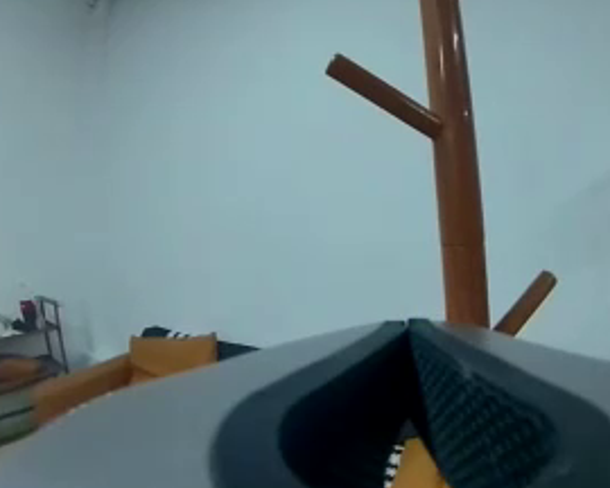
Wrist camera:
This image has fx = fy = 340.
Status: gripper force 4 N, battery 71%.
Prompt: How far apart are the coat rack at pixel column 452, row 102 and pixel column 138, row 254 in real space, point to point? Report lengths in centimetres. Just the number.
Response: 198

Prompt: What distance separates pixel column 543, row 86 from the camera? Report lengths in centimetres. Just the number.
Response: 87

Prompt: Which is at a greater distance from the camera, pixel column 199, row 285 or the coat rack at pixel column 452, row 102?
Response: pixel column 199, row 285

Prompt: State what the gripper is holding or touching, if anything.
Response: Nothing that can be seen.

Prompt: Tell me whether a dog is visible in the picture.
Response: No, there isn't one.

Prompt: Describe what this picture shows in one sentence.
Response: A gripper's grey body and dark textured fingers fill the foreground, with a brown wooden coat rack against a pale wall and an orange-tan sofa or armchair at the lower left.

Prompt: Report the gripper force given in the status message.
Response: 4 N

